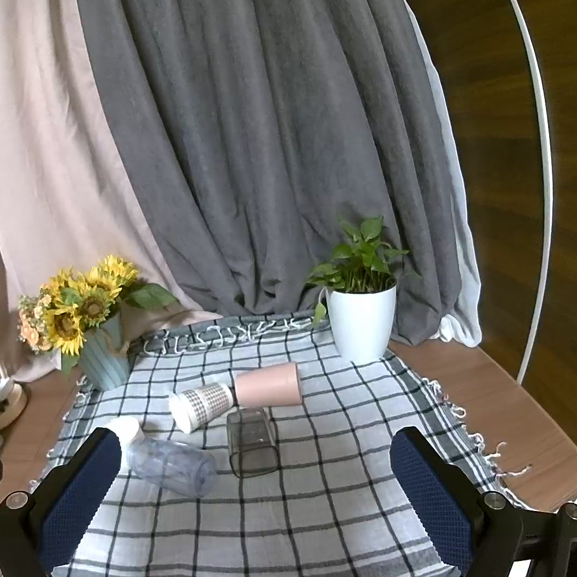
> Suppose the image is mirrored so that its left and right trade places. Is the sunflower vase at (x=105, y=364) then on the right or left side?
right
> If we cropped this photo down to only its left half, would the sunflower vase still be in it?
yes
